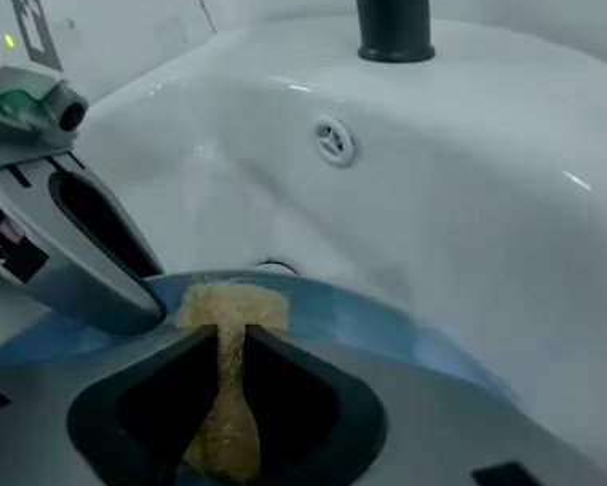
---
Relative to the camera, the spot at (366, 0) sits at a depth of 10 centimetres.
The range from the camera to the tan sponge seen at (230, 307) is 12 centimetres.
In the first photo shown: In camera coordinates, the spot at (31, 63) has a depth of 15 centimetres.
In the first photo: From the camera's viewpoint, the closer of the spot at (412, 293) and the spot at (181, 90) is the spot at (412, 293).
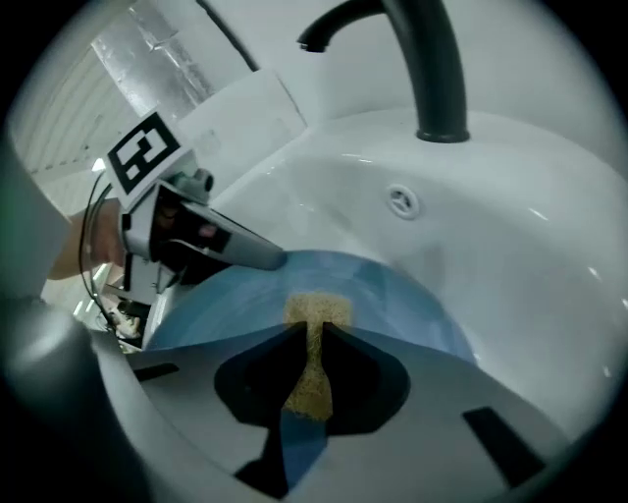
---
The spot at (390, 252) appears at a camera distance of 14 centimetres.
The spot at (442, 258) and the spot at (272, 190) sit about 29 centimetres from each other.
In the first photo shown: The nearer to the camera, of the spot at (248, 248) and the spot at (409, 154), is the spot at (409, 154).
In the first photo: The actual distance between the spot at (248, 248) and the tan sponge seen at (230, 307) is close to 9 centimetres.
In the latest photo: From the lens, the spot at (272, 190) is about 28 centimetres away.
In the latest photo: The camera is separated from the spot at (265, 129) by 32 centimetres.
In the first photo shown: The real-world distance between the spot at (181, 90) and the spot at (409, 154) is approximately 28 centimetres.
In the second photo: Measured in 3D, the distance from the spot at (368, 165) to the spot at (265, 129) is 37 centimetres.
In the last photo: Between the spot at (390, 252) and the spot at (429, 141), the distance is 11 centimetres.
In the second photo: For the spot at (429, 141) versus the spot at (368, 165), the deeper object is the spot at (368, 165).
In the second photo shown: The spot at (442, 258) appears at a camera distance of 9 centimetres.
